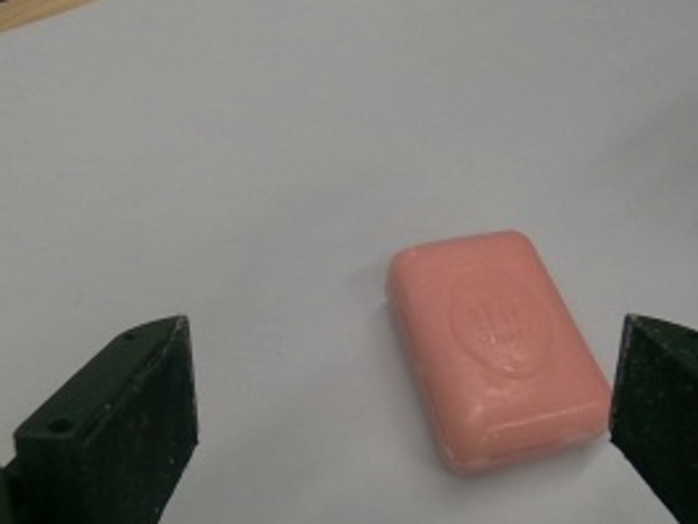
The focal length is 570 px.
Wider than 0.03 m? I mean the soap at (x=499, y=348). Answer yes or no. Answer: Yes
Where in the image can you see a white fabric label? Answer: Not in view
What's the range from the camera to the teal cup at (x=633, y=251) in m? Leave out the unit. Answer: Not in the image
